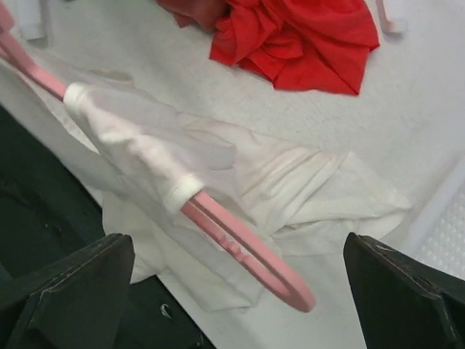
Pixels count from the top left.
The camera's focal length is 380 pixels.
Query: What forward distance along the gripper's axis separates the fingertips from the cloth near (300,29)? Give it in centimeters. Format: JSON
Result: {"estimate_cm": 39.5}
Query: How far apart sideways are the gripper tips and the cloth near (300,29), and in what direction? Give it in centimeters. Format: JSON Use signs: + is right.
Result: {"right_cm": 8.3}
